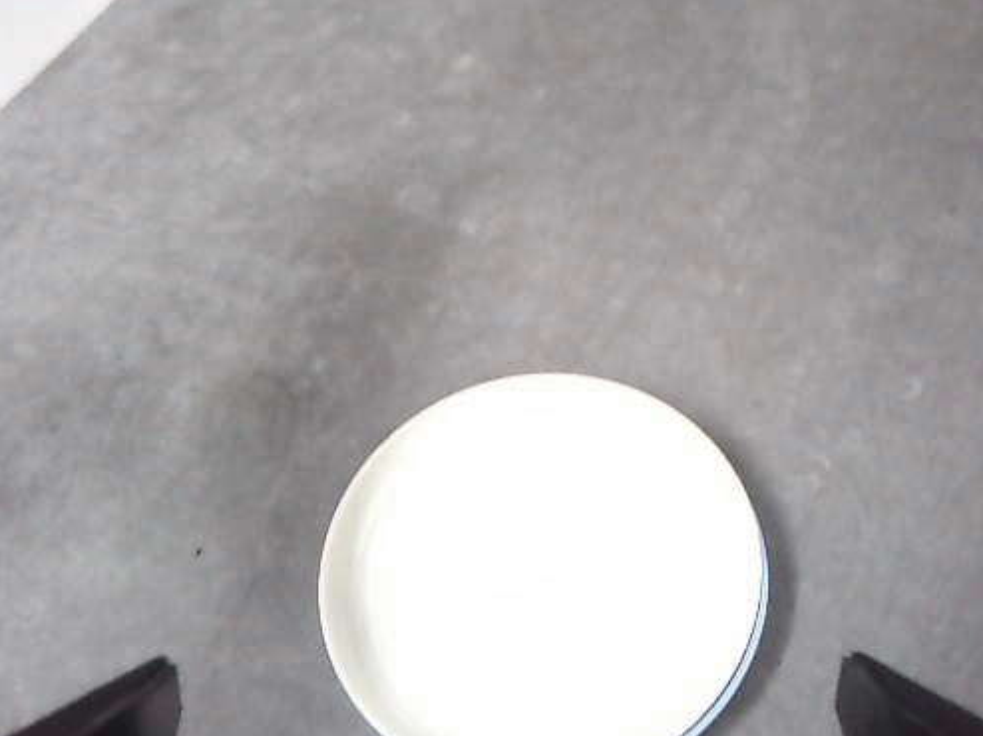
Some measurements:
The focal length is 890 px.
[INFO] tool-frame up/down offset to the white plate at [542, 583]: down 137 millimeters
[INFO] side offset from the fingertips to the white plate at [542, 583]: right 17 millimeters
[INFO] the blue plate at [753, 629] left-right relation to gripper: right
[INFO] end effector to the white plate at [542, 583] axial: 280 millimeters
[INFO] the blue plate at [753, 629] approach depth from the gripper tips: 229 millimeters
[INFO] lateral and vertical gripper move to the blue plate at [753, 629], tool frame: right 105 millimeters, down 131 millimeters
